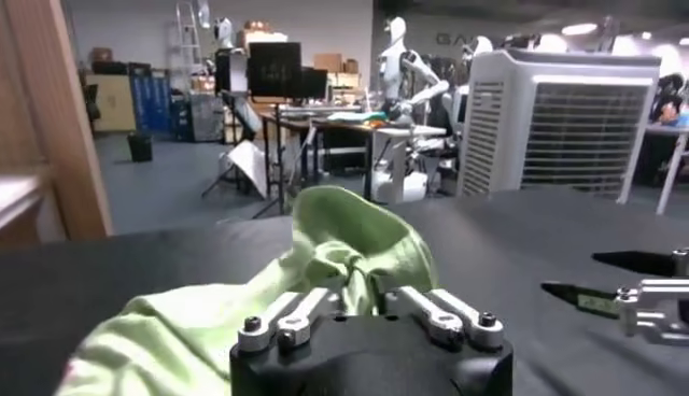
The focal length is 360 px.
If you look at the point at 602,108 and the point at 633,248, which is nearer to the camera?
the point at 633,248

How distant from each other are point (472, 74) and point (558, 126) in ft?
1.421

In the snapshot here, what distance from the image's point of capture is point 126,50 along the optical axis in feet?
21.348

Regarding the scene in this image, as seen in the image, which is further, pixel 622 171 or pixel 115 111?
pixel 115 111

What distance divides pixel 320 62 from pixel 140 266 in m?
6.970

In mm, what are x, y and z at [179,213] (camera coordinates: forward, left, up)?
(2875, 1350, -118)

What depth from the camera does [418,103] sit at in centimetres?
268.9

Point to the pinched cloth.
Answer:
(355, 242)

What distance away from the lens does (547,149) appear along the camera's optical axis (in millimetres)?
1289

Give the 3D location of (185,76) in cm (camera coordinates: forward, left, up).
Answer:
(677.0, 306.2, 234.9)

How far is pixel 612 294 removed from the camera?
0.810 feet

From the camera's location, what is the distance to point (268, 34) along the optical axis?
663.5cm

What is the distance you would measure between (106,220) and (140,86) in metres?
6.868

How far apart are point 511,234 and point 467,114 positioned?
1124 mm

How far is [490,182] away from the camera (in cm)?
140.3

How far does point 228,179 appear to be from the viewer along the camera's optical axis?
3.751m

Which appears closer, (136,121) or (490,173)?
(490,173)

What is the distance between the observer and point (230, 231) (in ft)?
1.781
